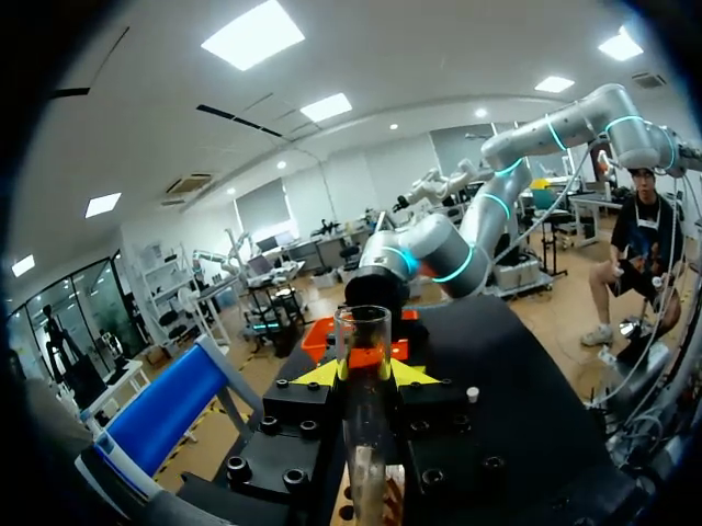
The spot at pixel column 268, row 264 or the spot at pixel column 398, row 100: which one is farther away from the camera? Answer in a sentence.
Of the pair the spot at pixel column 268, row 264 and the spot at pixel column 398, row 100, the one farther out is the spot at pixel column 398, row 100.

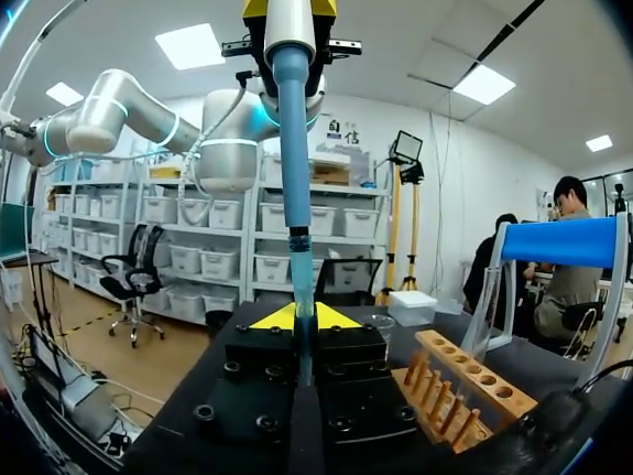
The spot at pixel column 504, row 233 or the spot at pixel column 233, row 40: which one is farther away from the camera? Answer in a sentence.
Of the pair the spot at pixel column 504, row 233 and the spot at pixel column 233, row 40, the one farther out is the spot at pixel column 233, row 40.

